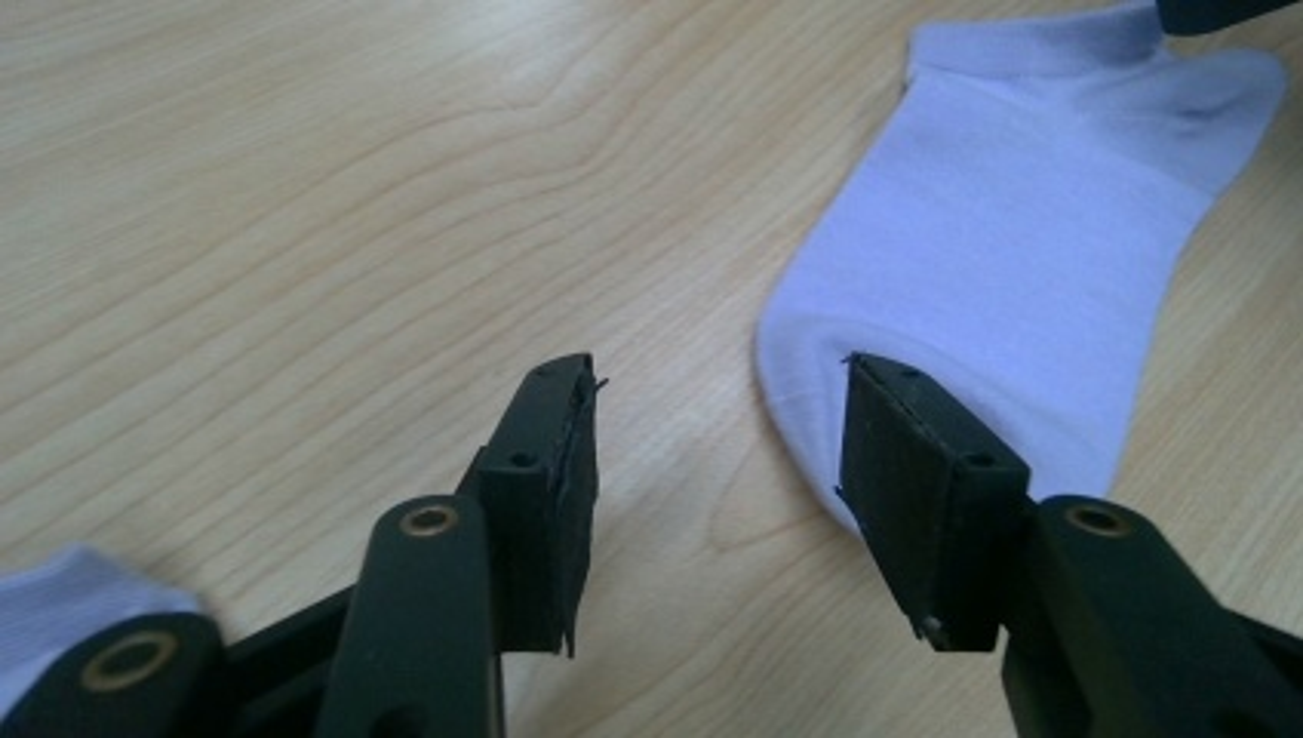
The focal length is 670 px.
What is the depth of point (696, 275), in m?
0.163
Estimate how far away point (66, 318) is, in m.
0.149
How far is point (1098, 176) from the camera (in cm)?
18.2
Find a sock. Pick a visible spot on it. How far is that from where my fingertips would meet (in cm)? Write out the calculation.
Where the fingertips would meet: pixel (708, 413), depth ≈ 11.4 cm
Sock: pixel (984, 262), depth ≈ 16.6 cm
Ahead = object depth - fingertip depth = 16.6 - 11.4 = 5.2 cm
Right of the fingertips ≈ 7.4 cm
Down from the fingertips ≈ -3.4 cm
Total distance = √(ahead² + right² + down²) = √(5.2² + 7.4² + (-3.4)²) = 9.7 cm
